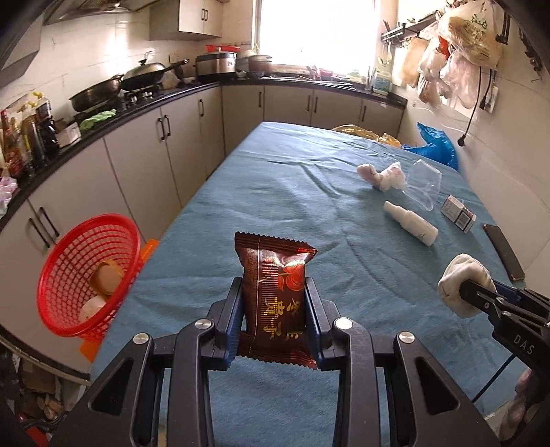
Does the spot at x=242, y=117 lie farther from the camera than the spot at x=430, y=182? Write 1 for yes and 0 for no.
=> 1
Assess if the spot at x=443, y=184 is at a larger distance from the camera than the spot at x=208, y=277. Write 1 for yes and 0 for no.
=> 1
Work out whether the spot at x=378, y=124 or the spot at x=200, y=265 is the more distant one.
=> The spot at x=378, y=124.
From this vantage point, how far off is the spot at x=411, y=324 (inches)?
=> Around 6.8 inches.
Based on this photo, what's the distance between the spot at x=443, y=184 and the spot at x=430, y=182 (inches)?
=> Around 7.9 inches.
